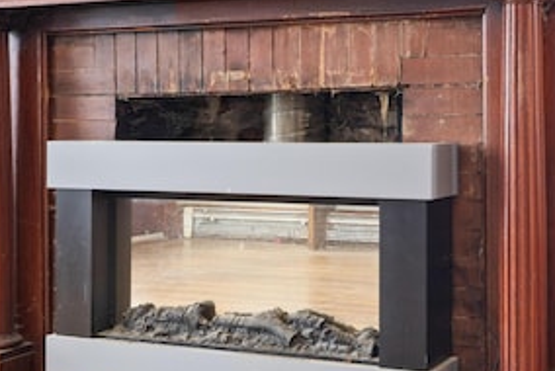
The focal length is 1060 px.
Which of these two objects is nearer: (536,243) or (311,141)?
(536,243)

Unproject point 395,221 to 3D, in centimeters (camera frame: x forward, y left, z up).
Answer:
(257, -29, -9)

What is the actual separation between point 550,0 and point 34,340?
1.86 meters

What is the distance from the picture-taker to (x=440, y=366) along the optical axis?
2605 mm

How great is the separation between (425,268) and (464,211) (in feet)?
0.78

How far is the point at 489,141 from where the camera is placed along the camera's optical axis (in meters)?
2.63

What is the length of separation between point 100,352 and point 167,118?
71 centimetres

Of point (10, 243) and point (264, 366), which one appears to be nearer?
point (264, 366)

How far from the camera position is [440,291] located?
2.64 m

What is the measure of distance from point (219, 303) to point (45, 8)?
3.40 feet

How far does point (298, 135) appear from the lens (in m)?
2.96

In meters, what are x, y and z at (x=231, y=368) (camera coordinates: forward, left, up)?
(2.78, 0.12, -0.47)

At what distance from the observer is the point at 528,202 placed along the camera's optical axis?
2463 millimetres

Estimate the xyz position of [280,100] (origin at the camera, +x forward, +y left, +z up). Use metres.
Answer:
(2.97, -0.01, 0.24)

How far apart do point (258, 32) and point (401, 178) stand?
2.16 ft

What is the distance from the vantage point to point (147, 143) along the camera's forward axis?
2.87 meters

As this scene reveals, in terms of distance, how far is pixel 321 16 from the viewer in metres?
2.80

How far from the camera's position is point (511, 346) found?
249cm

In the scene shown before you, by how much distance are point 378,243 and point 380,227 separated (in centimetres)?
9

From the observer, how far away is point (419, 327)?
2.55 meters
